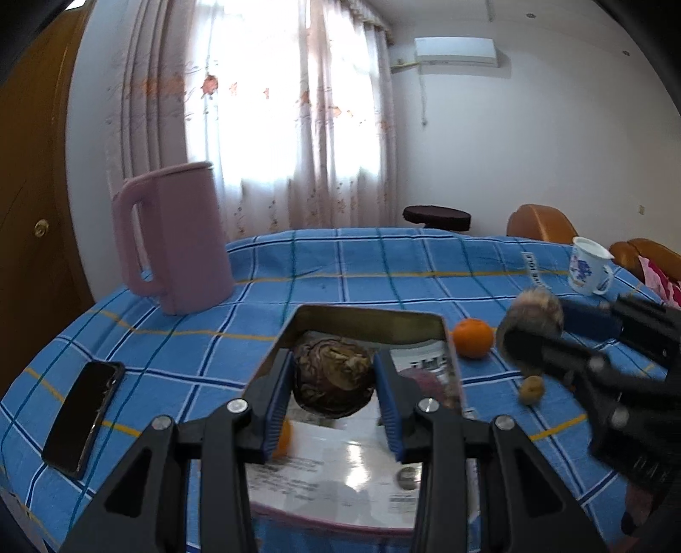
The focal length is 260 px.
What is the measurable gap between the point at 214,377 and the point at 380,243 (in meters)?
0.344

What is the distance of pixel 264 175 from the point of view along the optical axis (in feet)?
3.834

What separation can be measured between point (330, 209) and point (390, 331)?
1487 mm

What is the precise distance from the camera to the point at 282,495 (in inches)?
5.07

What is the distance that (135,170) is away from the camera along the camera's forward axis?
2.006 ft

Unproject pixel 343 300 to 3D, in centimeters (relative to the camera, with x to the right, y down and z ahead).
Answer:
(1.4, 1.3, 36.7)

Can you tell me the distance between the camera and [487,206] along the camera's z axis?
208.8cm

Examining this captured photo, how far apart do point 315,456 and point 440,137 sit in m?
2.715

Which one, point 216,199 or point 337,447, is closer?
point 337,447

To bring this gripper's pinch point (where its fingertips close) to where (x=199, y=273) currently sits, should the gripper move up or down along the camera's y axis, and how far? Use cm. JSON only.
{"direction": "up", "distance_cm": 6.0}

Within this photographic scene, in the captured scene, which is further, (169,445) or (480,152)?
(480,152)

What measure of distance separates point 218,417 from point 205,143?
1102 mm

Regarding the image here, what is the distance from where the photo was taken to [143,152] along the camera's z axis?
61.0cm

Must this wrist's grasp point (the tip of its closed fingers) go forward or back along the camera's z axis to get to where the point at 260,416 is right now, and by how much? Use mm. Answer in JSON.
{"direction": "back", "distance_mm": 57}

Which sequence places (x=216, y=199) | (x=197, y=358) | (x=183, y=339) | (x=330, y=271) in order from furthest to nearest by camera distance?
(x=330, y=271) > (x=216, y=199) > (x=183, y=339) > (x=197, y=358)

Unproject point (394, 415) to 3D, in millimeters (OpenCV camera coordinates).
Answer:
(20, 41, 76)

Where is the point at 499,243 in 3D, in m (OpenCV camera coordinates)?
(0.331, -0.093, 0.434)

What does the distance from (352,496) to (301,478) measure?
1.44 inches

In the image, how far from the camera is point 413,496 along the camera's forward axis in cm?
12.4

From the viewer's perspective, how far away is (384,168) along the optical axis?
6.981 ft

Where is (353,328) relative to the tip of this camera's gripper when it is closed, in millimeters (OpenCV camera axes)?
(22, 4, 140)

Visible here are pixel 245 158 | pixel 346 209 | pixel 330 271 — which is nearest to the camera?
pixel 330 271

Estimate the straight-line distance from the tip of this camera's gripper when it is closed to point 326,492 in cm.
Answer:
9.7

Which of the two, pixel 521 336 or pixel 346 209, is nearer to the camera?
pixel 521 336

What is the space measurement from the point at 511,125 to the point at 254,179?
2321mm

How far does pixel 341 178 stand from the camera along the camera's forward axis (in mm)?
1699

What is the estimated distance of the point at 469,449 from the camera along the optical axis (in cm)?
6.2
